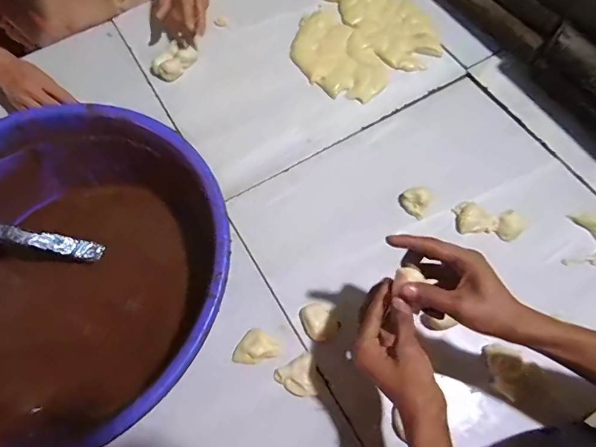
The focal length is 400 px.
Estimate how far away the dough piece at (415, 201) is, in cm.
60.1
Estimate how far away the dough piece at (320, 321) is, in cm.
53.7
